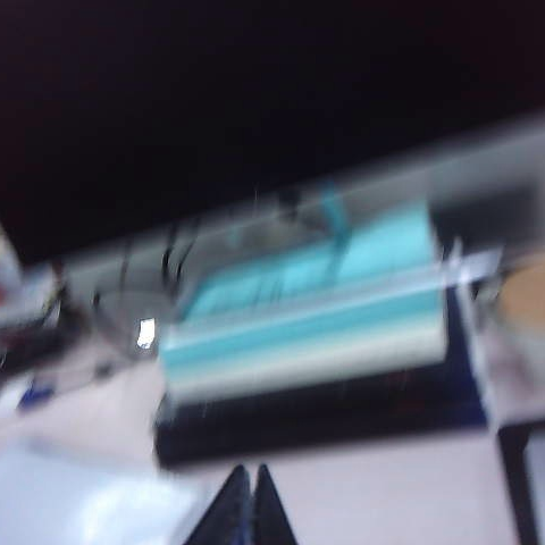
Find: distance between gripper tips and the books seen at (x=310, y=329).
About 33.6 centimetres.

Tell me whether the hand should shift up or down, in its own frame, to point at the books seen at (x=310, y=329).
Down.

